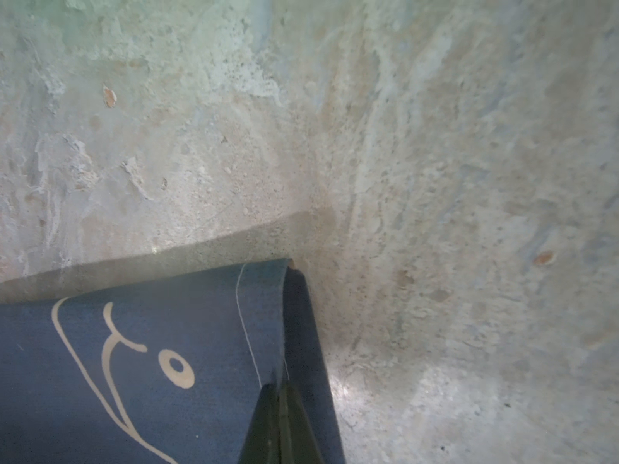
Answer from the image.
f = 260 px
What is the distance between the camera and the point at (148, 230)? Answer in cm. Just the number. 13.0
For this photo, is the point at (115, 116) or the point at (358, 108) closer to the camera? point at (358, 108)
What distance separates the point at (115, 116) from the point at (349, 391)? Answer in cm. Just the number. 17.2
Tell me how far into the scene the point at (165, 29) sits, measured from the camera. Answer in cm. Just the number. 12.0
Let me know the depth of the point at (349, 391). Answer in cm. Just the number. 11.5
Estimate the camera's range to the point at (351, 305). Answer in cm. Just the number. 11.2
